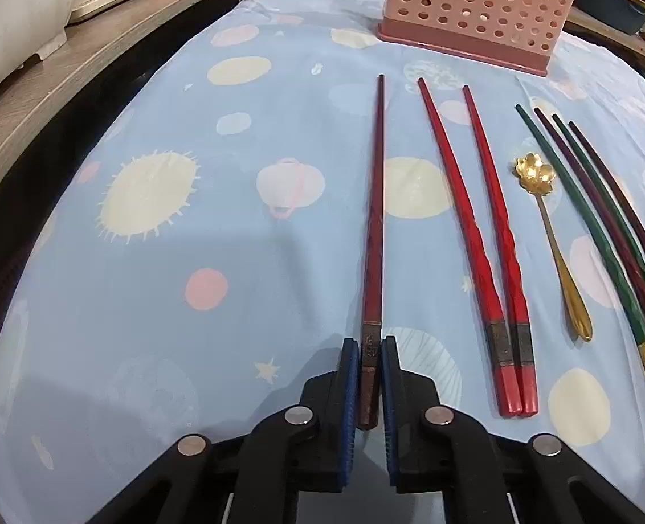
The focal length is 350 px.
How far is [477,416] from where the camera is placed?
0.113m

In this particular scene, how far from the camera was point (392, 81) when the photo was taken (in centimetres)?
23.7

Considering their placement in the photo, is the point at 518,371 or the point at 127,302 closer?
the point at 518,371

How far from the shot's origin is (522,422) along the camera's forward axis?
109mm

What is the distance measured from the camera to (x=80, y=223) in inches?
6.67

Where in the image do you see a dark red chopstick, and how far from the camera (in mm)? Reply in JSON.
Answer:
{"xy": [375, 205], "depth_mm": 168}

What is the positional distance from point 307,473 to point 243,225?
119 mm

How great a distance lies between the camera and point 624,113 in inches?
9.53

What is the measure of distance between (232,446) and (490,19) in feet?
1.191

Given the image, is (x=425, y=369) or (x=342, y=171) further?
(x=342, y=171)

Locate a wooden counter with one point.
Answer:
(44, 86)

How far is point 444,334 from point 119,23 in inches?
17.24

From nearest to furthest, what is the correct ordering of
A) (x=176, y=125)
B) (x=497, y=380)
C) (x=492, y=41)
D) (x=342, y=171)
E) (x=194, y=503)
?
(x=194, y=503)
(x=497, y=380)
(x=342, y=171)
(x=176, y=125)
(x=492, y=41)

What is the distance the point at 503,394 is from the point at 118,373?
0.509 ft

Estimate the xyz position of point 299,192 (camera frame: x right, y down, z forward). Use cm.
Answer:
(-1.2, -3.5, 17.4)

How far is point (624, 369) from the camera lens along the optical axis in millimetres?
113

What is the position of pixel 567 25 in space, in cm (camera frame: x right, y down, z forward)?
(50.4, -51.6, 48.4)

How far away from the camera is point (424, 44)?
277 millimetres

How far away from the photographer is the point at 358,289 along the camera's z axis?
0.144m

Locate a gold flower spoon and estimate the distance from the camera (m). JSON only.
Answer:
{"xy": [552, 234], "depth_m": 0.159}
